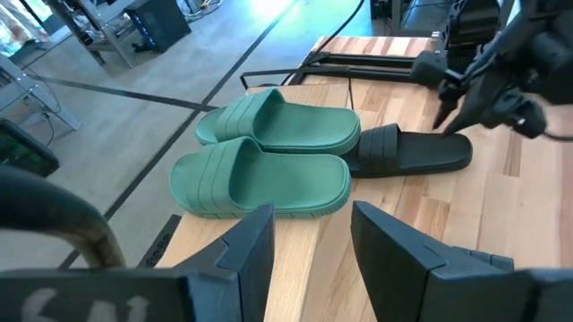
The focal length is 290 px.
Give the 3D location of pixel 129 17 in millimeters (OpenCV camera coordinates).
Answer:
(-1761, -1622, 3176)

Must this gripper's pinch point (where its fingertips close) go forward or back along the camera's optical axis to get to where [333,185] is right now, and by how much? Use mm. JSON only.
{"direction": "forward", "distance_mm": 237}

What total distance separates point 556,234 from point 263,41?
286.2cm

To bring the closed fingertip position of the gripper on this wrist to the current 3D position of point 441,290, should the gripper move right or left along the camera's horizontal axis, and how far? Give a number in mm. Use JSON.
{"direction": "right", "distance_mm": 19}

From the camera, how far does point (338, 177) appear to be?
350 mm

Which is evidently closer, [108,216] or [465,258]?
[465,258]

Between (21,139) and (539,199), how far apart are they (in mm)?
2976

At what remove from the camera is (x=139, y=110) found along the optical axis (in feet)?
8.664

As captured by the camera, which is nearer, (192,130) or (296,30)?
(192,130)

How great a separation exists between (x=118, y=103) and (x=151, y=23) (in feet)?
3.244

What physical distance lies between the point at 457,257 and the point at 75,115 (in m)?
3.584

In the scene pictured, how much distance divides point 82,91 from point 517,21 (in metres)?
3.891

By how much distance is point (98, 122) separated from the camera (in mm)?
2691

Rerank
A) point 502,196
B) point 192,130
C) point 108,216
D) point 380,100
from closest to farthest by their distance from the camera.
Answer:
point 502,196
point 380,100
point 108,216
point 192,130

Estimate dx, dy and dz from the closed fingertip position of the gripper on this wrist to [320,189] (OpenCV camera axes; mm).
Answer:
(29, 11, 240)

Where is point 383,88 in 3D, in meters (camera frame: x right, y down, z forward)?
(0.234, -0.186, 0.711)

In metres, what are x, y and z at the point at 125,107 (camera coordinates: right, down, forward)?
(-1.545, -0.533, 2.735)

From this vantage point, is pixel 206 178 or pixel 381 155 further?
pixel 381 155

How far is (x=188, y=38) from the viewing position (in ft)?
11.117

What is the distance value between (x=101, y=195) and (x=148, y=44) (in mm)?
2094

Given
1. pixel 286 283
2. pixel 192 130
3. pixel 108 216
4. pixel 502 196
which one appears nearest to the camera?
pixel 286 283

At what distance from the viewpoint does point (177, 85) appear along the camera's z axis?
275.3cm

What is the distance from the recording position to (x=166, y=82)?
2846mm

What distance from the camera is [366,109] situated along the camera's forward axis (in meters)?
0.680

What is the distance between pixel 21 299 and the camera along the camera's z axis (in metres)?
0.035

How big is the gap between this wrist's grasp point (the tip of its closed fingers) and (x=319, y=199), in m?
0.235

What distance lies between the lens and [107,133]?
2.526 metres
